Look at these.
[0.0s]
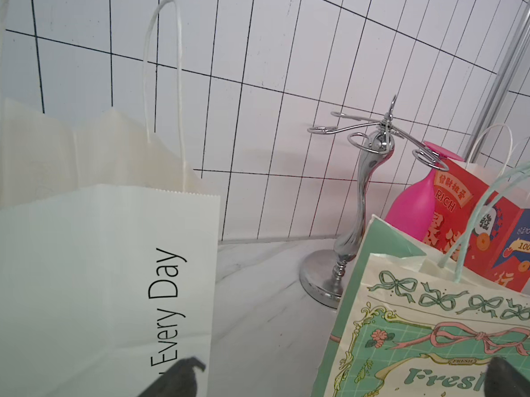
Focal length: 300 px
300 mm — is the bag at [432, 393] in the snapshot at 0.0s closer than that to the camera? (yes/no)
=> yes
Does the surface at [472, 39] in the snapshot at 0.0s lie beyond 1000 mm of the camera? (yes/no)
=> no
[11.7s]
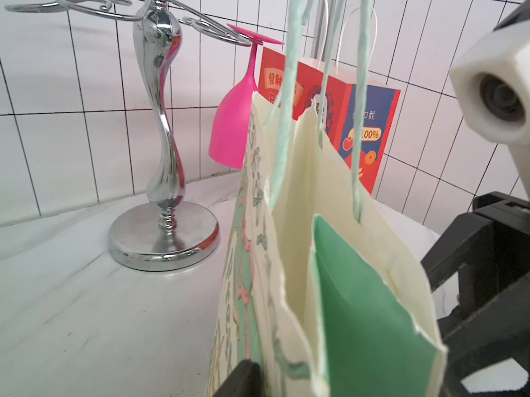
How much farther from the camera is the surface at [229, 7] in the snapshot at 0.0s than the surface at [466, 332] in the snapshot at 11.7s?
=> 396 mm
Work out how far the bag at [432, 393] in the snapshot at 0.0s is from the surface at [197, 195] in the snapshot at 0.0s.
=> approx. 213 mm
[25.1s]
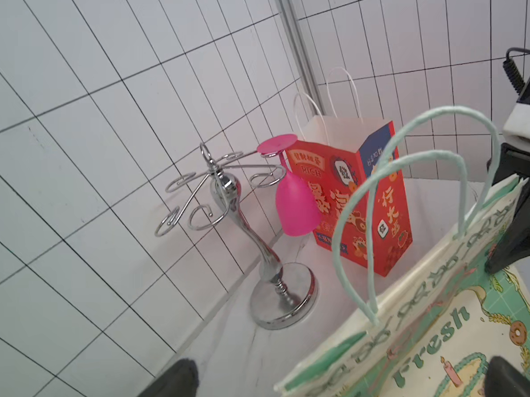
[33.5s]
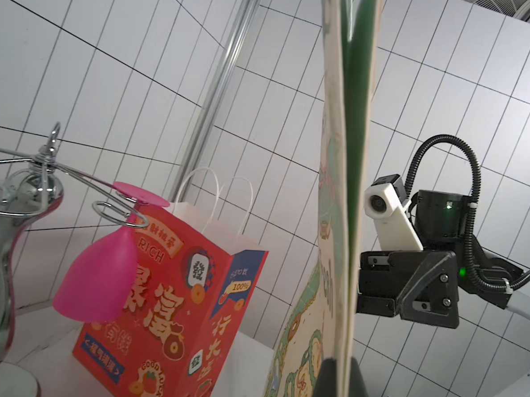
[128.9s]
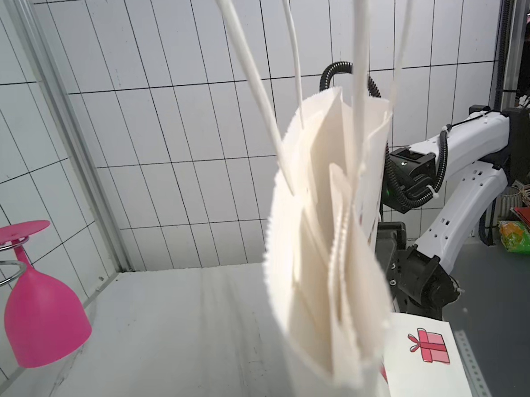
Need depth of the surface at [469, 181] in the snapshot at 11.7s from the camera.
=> approx. 553 mm
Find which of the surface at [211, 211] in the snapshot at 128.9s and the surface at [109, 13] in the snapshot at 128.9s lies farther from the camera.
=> the surface at [211, 211] in the snapshot at 128.9s
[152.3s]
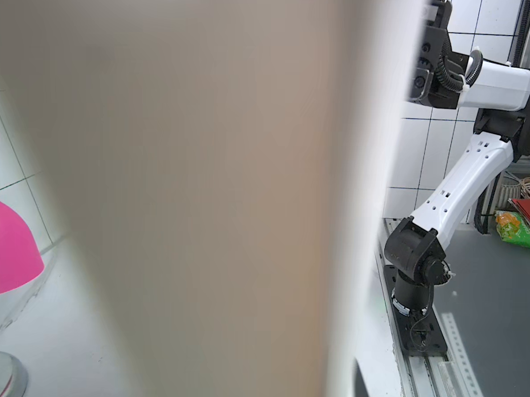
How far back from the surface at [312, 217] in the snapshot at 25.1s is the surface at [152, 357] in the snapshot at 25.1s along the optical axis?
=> approx. 91 mm
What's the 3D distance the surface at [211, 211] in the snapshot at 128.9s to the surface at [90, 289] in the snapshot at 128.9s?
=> approx. 276 mm
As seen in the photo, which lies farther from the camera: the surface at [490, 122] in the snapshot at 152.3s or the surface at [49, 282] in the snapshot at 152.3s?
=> the surface at [49, 282] in the snapshot at 152.3s
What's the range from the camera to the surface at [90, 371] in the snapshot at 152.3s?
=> approx. 464 mm
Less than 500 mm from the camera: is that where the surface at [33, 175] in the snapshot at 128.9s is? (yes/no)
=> no
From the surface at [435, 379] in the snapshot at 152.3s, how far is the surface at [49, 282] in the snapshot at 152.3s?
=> approx. 673 mm
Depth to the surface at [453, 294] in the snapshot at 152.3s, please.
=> approx. 498 mm
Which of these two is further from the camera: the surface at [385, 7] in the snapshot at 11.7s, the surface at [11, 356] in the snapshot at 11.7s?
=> the surface at [385, 7] in the snapshot at 11.7s
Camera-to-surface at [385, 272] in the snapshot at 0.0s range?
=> approx. 166 mm
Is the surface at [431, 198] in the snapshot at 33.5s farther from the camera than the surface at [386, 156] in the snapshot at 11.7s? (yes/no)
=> no
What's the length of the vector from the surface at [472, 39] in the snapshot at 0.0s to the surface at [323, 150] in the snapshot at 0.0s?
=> approx. 431 mm
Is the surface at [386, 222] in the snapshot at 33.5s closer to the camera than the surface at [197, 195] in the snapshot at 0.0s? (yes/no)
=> no
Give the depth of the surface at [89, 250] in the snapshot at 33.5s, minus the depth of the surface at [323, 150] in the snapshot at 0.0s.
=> -184 mm
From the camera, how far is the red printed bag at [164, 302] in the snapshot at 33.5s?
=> approx. 486 mm
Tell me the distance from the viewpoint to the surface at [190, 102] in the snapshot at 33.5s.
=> approx. 811 mm
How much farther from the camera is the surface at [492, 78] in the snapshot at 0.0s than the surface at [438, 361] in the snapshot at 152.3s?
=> 281 mm
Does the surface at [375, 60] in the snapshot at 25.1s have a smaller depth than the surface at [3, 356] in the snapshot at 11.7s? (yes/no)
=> no
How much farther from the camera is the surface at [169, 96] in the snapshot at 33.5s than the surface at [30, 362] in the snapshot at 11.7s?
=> 421 mm
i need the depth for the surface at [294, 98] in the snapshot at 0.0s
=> approx. 573 mm
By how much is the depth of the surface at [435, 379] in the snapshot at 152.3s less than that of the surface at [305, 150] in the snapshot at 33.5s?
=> 401 mm
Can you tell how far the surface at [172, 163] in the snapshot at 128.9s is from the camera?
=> approx. 774 mm
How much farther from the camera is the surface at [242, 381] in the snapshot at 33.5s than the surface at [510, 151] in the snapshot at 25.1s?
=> 377 mm
